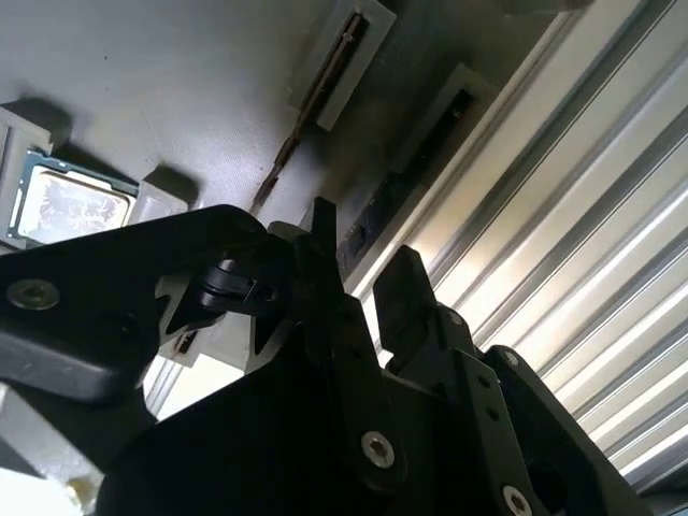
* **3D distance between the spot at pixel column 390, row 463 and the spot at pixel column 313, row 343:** 0.029m
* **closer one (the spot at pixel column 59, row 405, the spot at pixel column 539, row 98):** the spot at pixel column 59, row 405
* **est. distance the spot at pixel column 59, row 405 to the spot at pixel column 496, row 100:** 0.148m
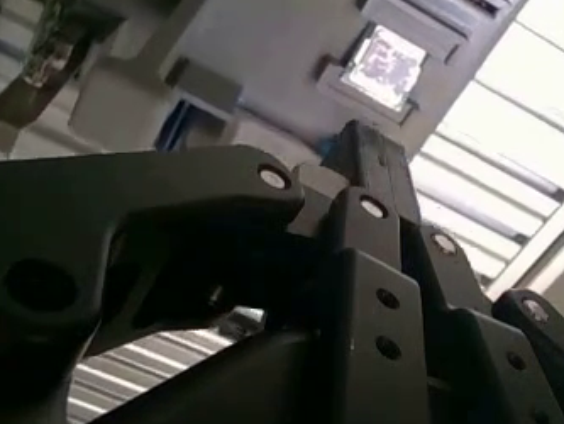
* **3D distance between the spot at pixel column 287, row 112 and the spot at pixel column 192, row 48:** 0.062m
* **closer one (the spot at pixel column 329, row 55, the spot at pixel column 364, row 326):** the spot at pixel column 364, row 326
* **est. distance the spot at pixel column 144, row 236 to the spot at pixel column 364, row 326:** 0.032m
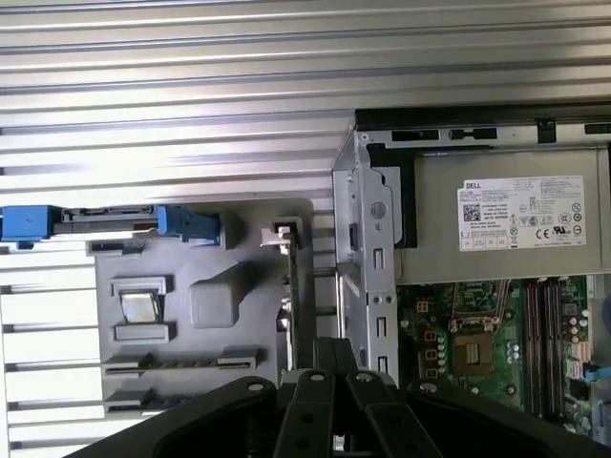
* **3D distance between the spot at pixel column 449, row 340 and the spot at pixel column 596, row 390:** 0.176m
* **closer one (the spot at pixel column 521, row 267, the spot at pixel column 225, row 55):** the spot at pixel column 521, row 267
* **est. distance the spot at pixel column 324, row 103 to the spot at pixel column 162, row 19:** 0.183m
